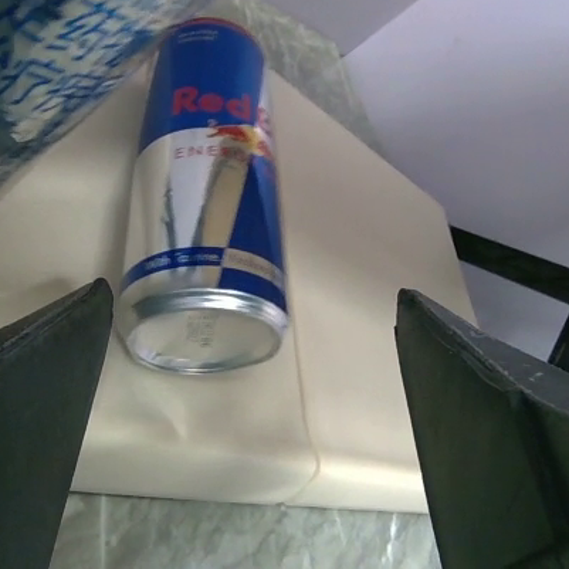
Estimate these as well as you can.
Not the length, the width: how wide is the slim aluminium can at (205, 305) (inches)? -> 1.9in
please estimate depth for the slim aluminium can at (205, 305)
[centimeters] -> 15.0cm
